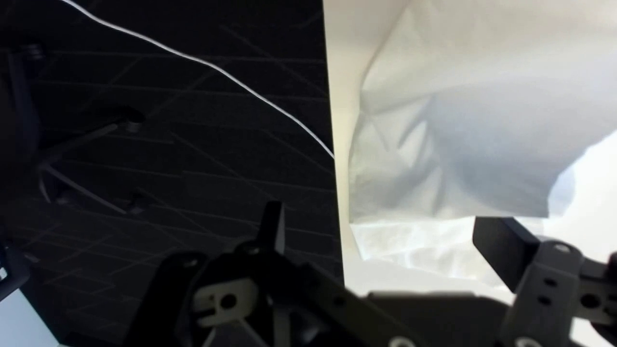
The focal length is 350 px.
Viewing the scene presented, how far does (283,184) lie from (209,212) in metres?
0.346

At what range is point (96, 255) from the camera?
1.681m

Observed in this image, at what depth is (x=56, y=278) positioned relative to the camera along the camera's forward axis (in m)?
1.915

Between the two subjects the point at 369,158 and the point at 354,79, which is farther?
the point at 369,158

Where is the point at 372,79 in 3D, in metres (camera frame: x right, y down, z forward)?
(0.033, -0.052, 0.192)

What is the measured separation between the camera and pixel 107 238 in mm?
1585

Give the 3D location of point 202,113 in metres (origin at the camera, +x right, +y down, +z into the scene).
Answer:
(-0.340, -0.190, 1.103)

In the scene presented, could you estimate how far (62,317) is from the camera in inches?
84.37

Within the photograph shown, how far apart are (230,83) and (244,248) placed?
38.52 inches

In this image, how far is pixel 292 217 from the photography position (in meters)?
1.215

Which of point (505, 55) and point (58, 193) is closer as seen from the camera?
point (505, 55)

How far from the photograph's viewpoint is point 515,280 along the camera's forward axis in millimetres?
130

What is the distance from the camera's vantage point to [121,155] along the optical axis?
4.238ft

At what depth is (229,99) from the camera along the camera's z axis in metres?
1.052

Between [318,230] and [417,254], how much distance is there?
97.5 cm

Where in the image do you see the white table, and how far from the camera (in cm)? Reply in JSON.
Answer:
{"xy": [347, 58], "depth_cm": 19.0}

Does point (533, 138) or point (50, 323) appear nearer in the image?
point (533, 138)

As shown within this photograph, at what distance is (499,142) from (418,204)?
57 millimetres

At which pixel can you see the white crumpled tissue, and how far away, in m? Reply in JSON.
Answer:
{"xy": [462, 140], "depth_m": 0.195}
